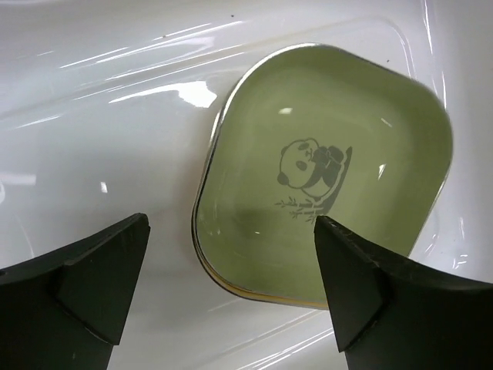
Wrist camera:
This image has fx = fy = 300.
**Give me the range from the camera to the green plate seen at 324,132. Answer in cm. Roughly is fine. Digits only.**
20

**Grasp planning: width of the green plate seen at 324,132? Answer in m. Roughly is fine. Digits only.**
0.14

